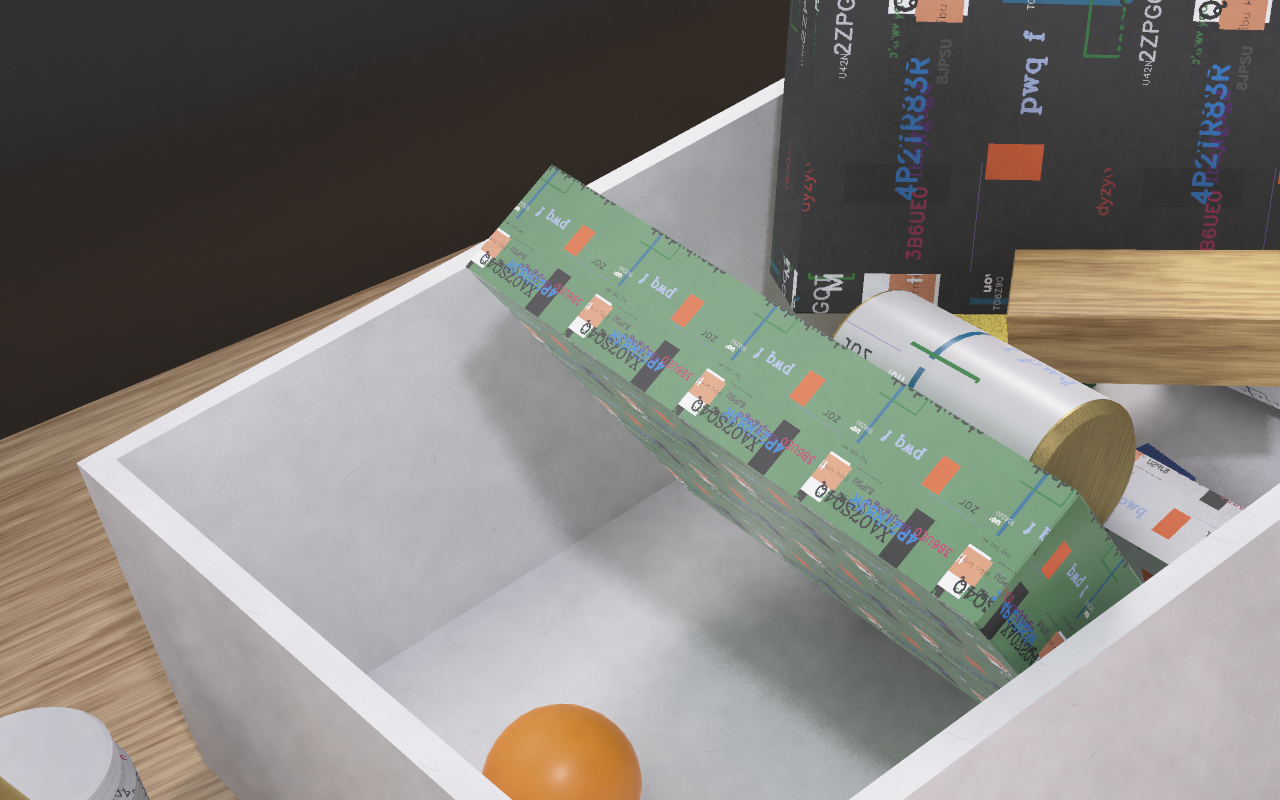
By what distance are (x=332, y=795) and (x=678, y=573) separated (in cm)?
25.9

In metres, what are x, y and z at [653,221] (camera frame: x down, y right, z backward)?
(-0.084, 0.006, -1.041)

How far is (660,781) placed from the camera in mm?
933

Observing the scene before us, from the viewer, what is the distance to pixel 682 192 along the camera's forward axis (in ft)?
3.43

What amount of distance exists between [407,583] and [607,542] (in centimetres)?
10.6

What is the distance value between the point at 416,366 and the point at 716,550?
0.572 ft

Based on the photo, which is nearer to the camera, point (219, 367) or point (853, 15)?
point (853, 15)

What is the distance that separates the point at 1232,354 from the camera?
36.23 inches

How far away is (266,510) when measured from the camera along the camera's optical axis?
0.96 m

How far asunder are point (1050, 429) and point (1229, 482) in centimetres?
21.8

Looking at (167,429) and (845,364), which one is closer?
(845,364)

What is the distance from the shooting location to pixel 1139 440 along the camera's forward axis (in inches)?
41.68

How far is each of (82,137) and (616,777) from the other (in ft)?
1.79

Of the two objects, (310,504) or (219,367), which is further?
(219,367)

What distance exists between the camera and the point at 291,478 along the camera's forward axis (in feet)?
3.17

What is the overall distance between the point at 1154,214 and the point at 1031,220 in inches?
2.25

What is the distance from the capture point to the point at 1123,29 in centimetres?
96.7

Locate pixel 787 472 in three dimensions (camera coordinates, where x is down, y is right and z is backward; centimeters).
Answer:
(2.4, 5.0, -74.6)

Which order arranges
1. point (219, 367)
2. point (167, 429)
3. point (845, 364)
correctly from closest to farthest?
point (845, 364), point (167, 429), point (219, 367)

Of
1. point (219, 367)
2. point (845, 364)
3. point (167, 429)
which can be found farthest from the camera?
point (219, 367)

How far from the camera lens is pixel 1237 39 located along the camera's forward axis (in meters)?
0.98

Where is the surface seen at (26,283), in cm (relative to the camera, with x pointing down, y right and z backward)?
(-6.5, -34.4, -124.7)

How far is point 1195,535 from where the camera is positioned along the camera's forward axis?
2.845ft
